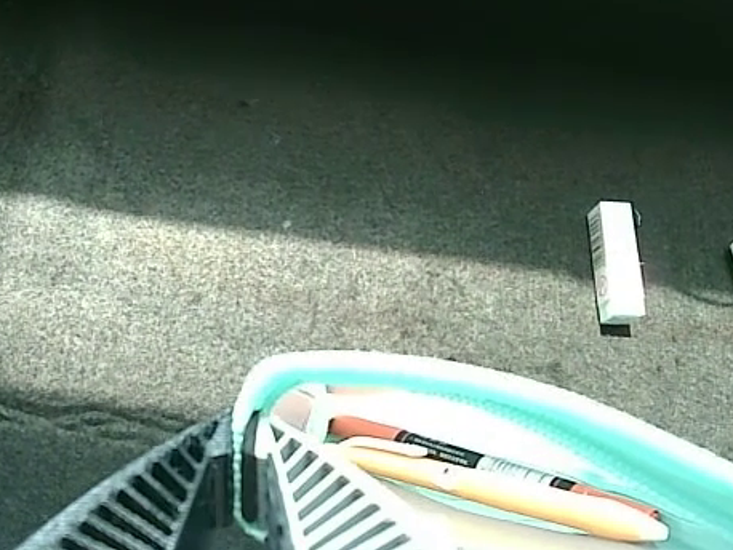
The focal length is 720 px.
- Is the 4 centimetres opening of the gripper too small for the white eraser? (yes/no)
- No
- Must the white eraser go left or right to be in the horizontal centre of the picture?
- Left
